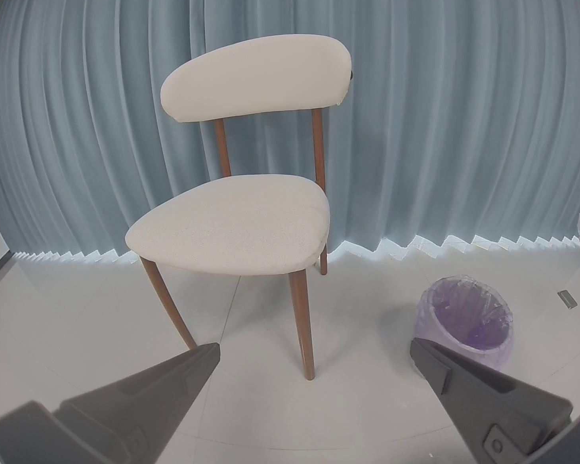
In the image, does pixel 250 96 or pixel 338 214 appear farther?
pixel 338 214

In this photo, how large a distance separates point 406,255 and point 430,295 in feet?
1.72

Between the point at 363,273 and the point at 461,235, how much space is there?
0.61 m

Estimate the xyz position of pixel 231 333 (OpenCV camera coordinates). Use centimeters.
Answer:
(-20.2, 33.5, 63.4)

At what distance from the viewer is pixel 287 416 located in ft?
1.33

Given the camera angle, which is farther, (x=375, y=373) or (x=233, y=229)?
(x=375, y=373)

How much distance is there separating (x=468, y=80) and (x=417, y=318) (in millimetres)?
861

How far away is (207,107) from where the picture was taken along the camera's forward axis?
46.3cm

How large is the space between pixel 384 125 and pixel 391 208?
374 millimetres

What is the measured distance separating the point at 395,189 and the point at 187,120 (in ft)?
2.58

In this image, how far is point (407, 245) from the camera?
0.94m

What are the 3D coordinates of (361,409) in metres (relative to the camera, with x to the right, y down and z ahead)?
(0.173, 0.454, 0.392)

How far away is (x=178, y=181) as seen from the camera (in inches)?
30.39

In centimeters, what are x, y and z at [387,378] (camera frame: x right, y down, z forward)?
(26.6, 41.0, 45.0)

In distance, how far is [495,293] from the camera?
0.36m

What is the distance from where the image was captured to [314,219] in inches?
13.03

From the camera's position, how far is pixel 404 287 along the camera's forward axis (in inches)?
28.40

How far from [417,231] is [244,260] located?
3.074 ft

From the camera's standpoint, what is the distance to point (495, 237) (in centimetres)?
82.4

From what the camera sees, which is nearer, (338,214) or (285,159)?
(285,159)

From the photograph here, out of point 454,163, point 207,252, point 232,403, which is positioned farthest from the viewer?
point 454,163

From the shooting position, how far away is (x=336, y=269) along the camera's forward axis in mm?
845

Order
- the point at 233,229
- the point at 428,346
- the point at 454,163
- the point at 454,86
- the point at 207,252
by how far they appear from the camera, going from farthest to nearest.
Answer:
the point at 454,163 > the point at 454,86 > the point at 233,229 > the point at 207,252 > the point at 428,346
